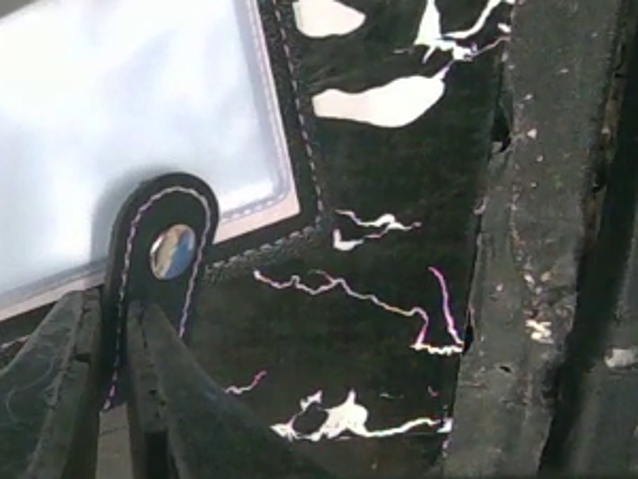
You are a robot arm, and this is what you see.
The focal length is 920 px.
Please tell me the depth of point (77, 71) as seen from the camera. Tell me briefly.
Approximately 13.6 centimetres.

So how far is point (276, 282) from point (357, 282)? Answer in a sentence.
I'd say 1.6 centimetres.

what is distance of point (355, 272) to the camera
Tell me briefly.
17.5 centimetres from the camera.

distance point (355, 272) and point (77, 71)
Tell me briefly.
roughly 6.6 centimetres

